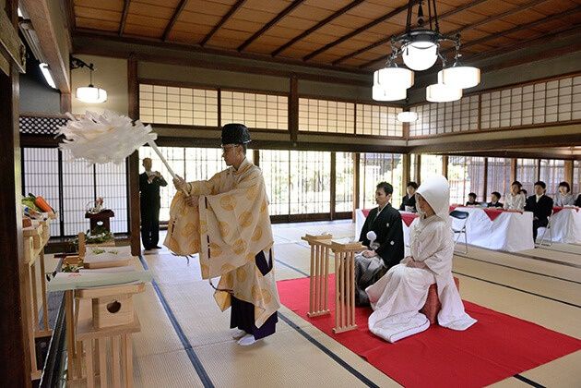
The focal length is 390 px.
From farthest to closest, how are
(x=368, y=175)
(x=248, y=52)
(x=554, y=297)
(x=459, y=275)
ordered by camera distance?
(x=368, y=175)
(x=248, y=52)
(x=459, y=275)
(x=554, y=297)

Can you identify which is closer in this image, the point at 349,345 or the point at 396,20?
the point at 349,345

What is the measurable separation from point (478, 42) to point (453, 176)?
17.0ft

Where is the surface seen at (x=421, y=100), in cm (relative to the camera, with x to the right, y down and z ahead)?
(323, -230, 968)

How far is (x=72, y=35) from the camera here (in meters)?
6.45

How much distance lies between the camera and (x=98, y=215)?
448 centimetres

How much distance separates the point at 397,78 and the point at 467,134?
18.0 ft

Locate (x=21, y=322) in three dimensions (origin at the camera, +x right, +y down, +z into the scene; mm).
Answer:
(-1237, 592, 1812)

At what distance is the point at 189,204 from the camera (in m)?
2.67

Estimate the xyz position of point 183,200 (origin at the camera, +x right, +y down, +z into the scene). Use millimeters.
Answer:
(-726, 40, 2658)

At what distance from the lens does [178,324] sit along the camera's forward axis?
3.41 meters

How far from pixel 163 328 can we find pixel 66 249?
402 cm

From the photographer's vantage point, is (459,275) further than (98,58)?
No

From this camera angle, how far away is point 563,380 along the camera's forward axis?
97.0 inches

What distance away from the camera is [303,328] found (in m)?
3.34

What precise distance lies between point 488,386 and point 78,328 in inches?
90.2

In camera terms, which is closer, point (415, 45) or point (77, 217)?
point (415, 45)

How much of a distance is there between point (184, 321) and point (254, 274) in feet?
3.41

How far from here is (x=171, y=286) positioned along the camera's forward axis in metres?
4.56

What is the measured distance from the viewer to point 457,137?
8945 mm

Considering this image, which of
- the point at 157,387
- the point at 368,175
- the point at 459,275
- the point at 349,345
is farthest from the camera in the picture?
the point at 368,175

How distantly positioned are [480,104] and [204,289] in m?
7.03

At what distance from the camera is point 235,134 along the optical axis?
2912 mm
